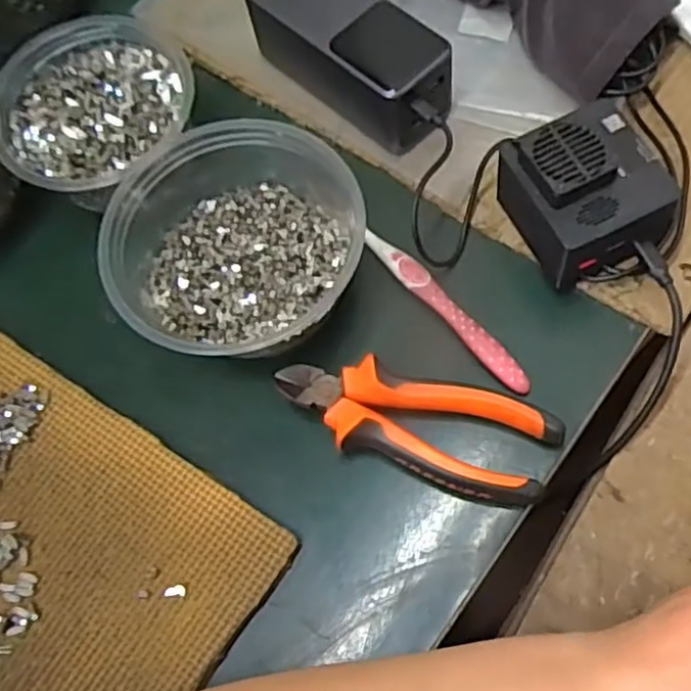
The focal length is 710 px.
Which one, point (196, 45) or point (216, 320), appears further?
point (196, 45)

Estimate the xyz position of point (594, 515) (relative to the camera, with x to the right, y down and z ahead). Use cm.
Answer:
(13.9, 9.5, 37.2)

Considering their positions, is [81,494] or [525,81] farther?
[525,81]

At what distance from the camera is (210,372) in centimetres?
41.5

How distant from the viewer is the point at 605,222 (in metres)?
0.368

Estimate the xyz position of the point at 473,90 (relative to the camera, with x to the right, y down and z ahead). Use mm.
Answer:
(84, -162, 468)

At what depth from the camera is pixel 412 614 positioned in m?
0.350

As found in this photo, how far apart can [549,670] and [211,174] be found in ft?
1.075

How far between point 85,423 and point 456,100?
298 mm

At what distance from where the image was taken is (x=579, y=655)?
0.267m

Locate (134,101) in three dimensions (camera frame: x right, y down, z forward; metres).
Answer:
(-0.119, -0.138, 0.446)

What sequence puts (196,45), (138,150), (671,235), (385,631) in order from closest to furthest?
1. (385,631)
2. (671,235)
3. (138,150)
4. (196,45)

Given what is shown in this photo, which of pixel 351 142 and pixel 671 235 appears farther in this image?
pixel 351 142

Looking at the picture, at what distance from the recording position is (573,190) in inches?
14.32

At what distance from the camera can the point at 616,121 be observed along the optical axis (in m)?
0.388

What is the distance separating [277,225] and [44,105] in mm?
149

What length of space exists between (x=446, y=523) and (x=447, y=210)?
19.0 cm

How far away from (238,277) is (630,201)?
0.723 ft

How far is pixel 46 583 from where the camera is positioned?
0.377 meters

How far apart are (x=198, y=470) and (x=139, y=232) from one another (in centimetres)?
13.5

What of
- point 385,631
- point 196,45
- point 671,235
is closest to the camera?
point 385,631

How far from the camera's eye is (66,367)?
0.442 m

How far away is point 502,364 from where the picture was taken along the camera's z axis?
385 millimetres
